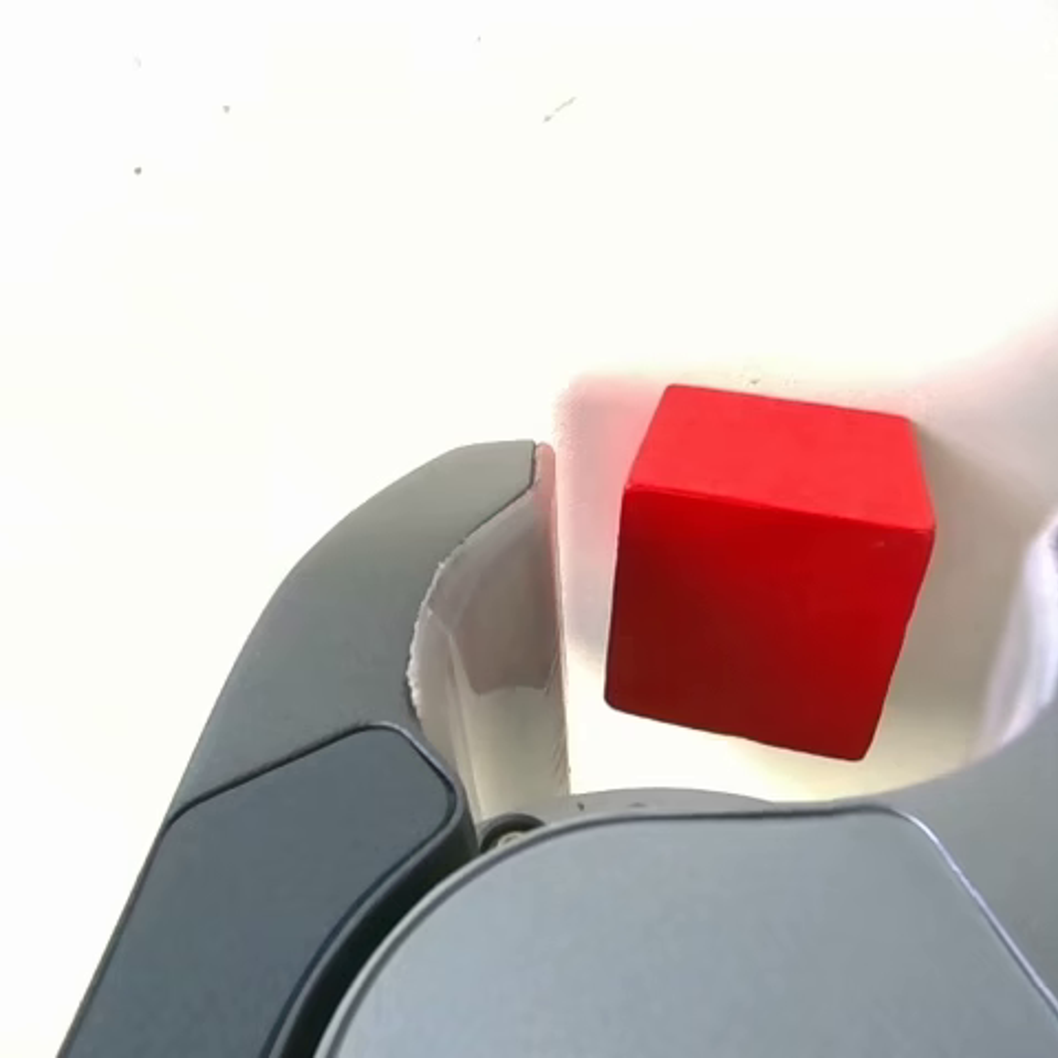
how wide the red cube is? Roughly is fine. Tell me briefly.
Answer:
About 4 cm, judging by the image.
